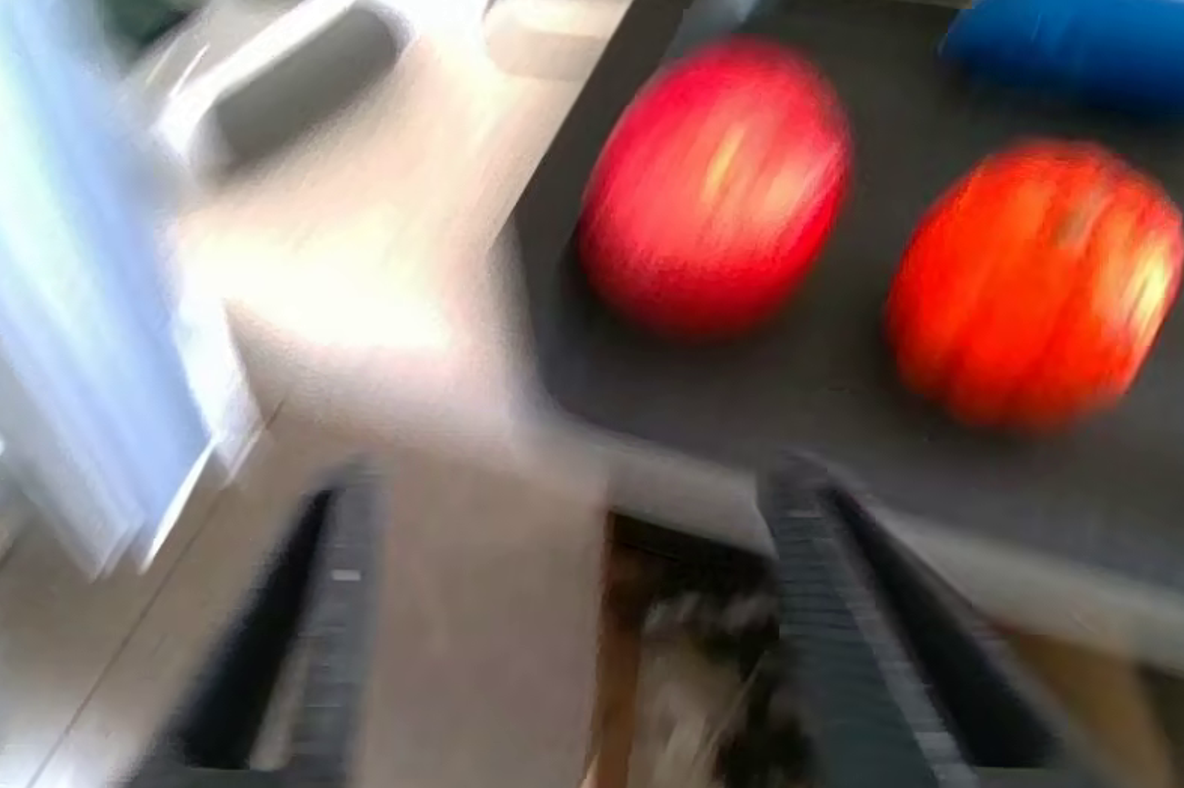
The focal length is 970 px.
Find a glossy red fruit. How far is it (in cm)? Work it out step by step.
Pixel: (721, 173)
Endpoints: (614, 131), (821, 246)
Apparent span = sqrt((821 - 614)**2 + (246 - 131)**2) = 237 px
True span ~ 7.9 cm
Distance = focal length * true span / apparent span = 970 * 7.9 / 237 = 32.3 cm
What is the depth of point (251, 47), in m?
0.404
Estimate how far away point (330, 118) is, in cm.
43.5
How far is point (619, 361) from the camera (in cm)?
34.3
